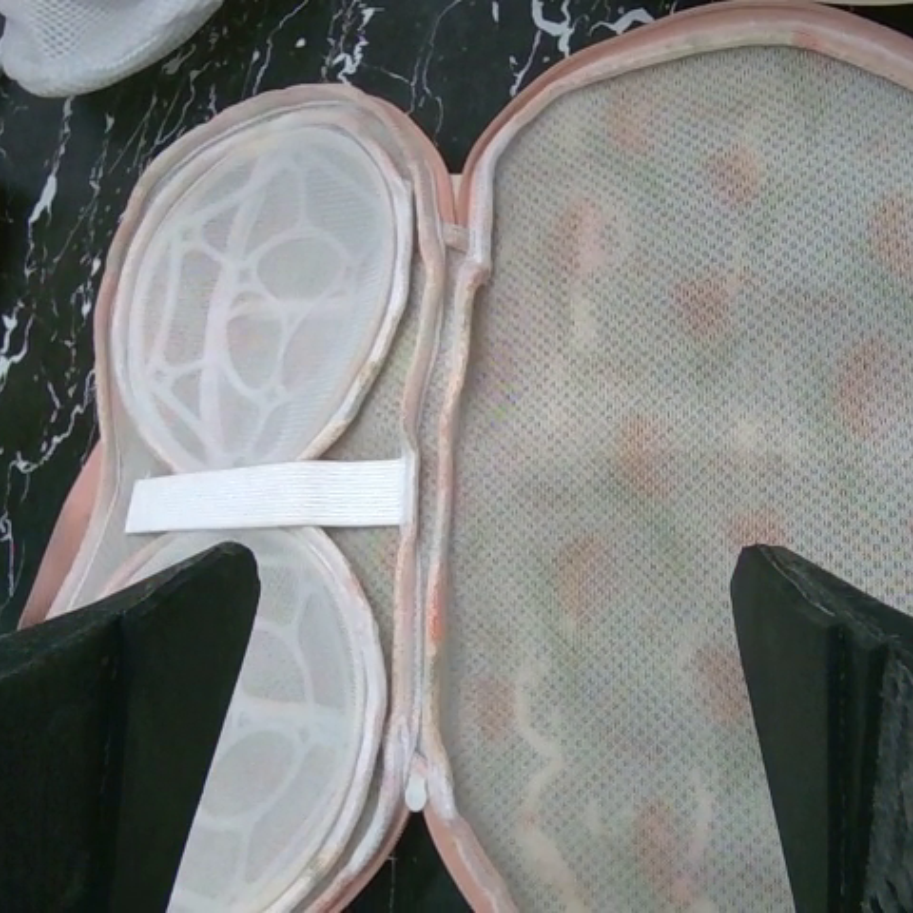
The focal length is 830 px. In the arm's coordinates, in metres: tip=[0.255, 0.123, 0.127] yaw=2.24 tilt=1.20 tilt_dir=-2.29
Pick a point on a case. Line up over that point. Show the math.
Case: at (539, 379)
Where the gripper would land: (665, 616)
Offset right in the picture ≈ -0.039 m
Offset up in the picture ≈ 0.081 m
Picture right, in the arm's axes = (cos(yaw), sin(yaw)) = (cos(2.24), sin(2.24)) = (-0.620, 0.784)
Picture up, in the arm's axes = (-sin(yaw), cos(yaw)) = (-0.784, -0.620)
Move = offset right × picture right + offset up × picture up = -0.039 × (-0.620, 0.784) + 0.081 × (-0.784, -0.620) = (-0.039, -0.081) m
Target = tip + move = (0.255, 0.123) + (-0.039, -0.081) = (0.216, 0.042) m
Length of the move = √((-0.039)² + (-0.081)²) = 0.090 m
Already lined up (within 0.02 m)? 0.090 ≥ 0.02, so no
